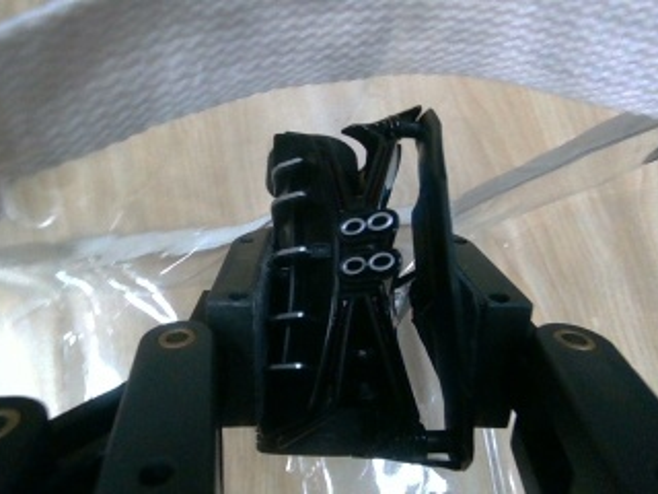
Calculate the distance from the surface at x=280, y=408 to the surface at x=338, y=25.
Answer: approx 7.2 cm
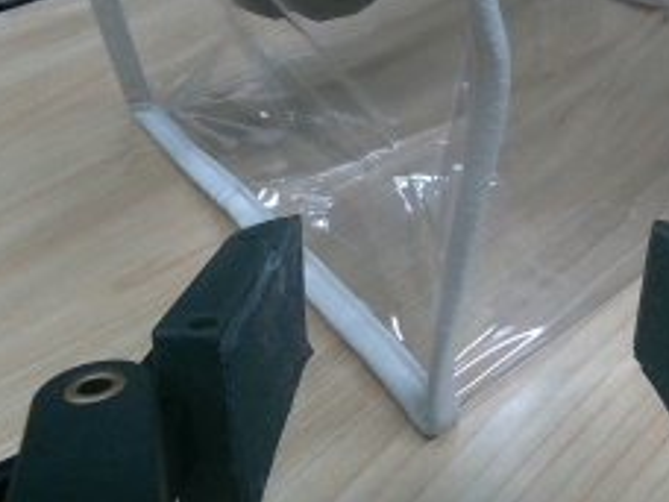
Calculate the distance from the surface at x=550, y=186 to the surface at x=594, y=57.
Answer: approx 9.8 cm
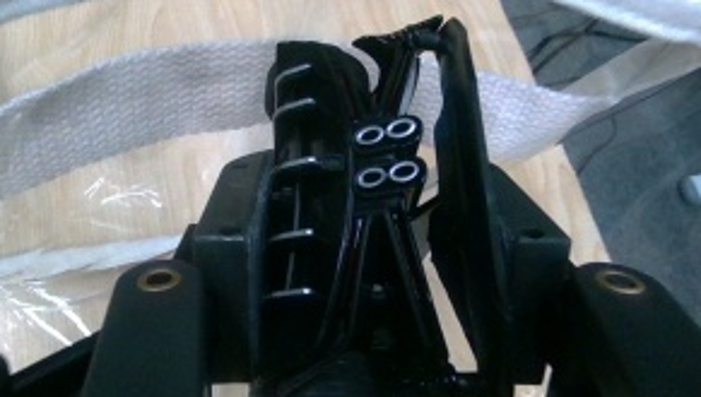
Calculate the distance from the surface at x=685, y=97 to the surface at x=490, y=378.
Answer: approx 162.5 cm
